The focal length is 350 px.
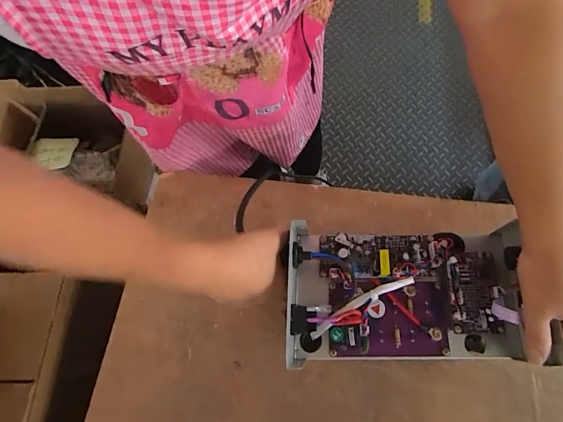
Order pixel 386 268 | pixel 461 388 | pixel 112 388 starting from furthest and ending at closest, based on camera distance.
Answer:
pixel 112 388 → pixel 461 388 → pixel 386 268

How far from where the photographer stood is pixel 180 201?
26.29 inches

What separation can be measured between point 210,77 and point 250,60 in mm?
54

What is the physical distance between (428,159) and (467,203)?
67.5 centimetres

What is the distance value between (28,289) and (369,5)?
146.1 centimetres

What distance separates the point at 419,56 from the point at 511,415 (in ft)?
4.181

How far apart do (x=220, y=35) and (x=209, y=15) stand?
0.069 ft

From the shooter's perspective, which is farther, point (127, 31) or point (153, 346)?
point (153, 346)

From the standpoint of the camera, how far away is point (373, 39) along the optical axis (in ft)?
4.444

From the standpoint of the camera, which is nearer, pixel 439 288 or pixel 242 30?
pixel 242 30

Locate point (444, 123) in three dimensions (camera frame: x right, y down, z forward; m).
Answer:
(0.613, -0.329, 1.233)

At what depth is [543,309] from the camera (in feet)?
1.045

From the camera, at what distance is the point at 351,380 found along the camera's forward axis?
530 mm

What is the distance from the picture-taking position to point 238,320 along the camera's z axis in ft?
1.942

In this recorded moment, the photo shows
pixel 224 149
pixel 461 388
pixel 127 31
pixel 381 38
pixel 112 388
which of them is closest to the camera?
pixel 127 31

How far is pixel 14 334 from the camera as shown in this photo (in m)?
0.873

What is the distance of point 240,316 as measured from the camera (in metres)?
0.593

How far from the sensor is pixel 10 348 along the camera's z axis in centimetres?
85.8

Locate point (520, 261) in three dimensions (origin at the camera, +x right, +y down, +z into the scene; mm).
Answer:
(248, 52, 339)

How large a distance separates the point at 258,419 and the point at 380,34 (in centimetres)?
138.2

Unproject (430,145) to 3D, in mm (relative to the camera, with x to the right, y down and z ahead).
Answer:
(550, -243, 1218)

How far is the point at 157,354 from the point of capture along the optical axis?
585 millimetres

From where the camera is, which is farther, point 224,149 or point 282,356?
point 224,149
